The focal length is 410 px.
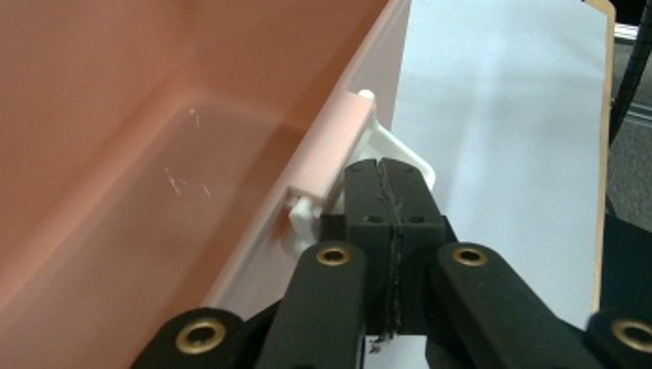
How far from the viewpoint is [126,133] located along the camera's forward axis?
25.5 centimetres

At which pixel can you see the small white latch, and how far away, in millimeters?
(396, 154), 106 millimeters

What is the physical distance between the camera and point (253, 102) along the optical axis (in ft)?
0.89

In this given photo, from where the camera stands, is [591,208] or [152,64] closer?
[591,208]

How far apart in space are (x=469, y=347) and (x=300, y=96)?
0.21 metres

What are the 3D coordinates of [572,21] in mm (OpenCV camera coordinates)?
(207, -137, 332)

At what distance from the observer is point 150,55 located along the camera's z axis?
25.3cm

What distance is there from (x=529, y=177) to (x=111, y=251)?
244 mm

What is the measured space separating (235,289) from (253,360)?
0.01 m

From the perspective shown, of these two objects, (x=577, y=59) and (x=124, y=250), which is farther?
(x=577, y=59)

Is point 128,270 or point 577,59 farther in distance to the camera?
point 577,59

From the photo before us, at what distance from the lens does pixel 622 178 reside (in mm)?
989

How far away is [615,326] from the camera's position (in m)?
0.06

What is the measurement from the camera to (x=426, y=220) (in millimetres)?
83

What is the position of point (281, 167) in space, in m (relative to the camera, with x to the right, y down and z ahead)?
(-0.026, -0.010, 0.253)

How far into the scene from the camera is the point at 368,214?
0.08 metres

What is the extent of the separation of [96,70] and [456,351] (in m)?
0.23

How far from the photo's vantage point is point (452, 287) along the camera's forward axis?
0.219ft
